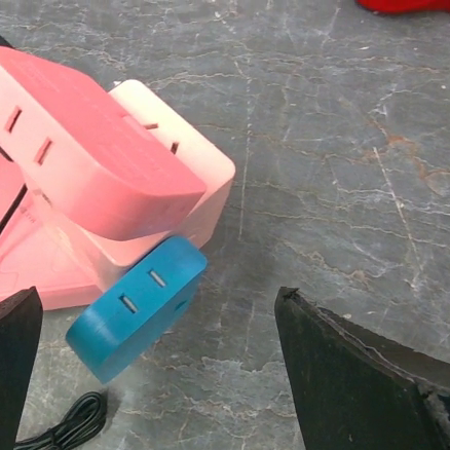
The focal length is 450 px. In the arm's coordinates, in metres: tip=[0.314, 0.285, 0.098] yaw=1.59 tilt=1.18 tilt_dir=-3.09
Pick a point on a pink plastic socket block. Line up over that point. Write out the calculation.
Pink plastic socket block: at (111, 179)
Going straight down, the gripper lands at: (157, 297)
Gap right in the image: about -0.007 m
Gap up in the image: about 0.017 m
Image right, in the arm's axes = (cos(yaw), sin(yaw)) = (cos(1.59), sin(1.59)) = (-0.019, 1.000)
Image up, in the arm's axes = (-sin(yaw), cos(yaw)) = (-1.000, -0.019)
Move = gap right * image right + gap up * image up = -0.007 * (-0.019, 1.000) + 0.017 * (-1.000, -0.019) = (-0.017, -0.007) m
Target = tip + move = (0.314, 0.285) + (-0.017, -0.007) = (0.297, 0.278) m
Length of the move = sqrt((-0.017)^2 + (-0.007)^2) = 0.018 m
Lined up already (within 0.02 m)? 0.018 < 0.02, so yes
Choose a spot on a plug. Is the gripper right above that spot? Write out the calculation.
Plug: at (123, 323)
Going straight down, the gripper lands at: (157, 297)
Gap right in the image: about -0.010 m
Gap up in the image: about -0.010 m
Image right, in the arm's axes = (cos(yaw), sin(yaw)) = (cos(1.59), sin(1.59)) = (-0.019, 1.000)
Image up, in the arm's axes = (-sin(yaw), cos(yaw)) = (-1.000, -0.019)
Move = gap right * image right + gap up * image up = -0.010 * (-0.019, 1.000) + (-0.010) * (-1.000, -0.019) = (0.010, -0.010) m
Target = tip + move = (0.314, 0.285) + (0.010, -0.010) = (0.324, 0.275) m
Length of the move = sqrt(0.010^2 + (-0.010)^2) = 0.014 m
Lined up (within 0.02 m)? 0.014 < 0.02, so yes
